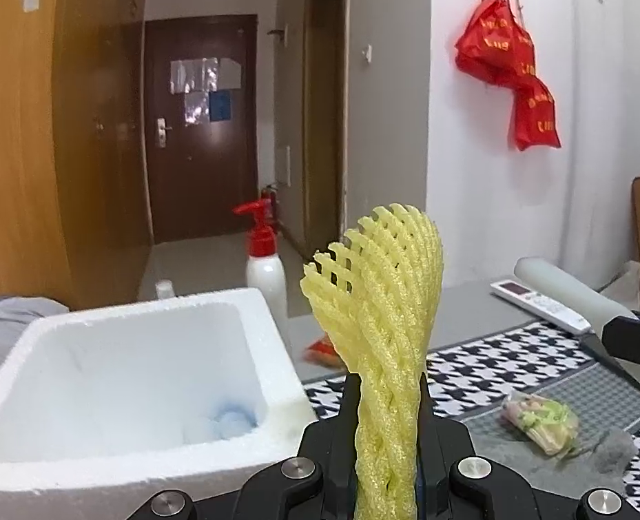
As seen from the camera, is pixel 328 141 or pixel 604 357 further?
pixel 328 141

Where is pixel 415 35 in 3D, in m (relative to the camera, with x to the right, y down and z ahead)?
(0.322, -0.832, 1.379)

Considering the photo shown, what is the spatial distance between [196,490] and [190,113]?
3837mm

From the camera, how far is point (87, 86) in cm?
152.4

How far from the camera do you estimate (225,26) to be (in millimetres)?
3370

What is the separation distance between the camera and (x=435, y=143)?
1.410 metres

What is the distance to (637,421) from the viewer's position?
1.056 feet

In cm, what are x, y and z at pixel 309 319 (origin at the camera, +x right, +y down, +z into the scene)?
(-1.5, 8.5, 59.8)

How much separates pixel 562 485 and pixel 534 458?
40 millimetres

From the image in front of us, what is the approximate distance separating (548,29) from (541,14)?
74 mm

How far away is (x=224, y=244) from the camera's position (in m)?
3.617

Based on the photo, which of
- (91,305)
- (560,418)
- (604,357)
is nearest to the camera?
(560,418)

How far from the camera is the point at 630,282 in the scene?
1.775 meters

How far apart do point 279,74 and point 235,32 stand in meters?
0.628

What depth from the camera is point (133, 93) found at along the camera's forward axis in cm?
294.9

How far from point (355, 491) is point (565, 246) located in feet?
6.669

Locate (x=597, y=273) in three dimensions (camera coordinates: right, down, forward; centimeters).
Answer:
(146.1, 6.4, 190.2)

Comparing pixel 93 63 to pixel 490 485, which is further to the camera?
pixel 93 63

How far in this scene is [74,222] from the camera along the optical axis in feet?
4.507

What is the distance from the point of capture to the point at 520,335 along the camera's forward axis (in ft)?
1.709

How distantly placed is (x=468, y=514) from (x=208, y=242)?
380.7 cm

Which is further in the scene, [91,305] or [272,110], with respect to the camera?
[272,110]

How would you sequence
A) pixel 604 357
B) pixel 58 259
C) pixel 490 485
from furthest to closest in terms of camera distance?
pixel 58 259 > pixel 604 357 > pixel 490 485
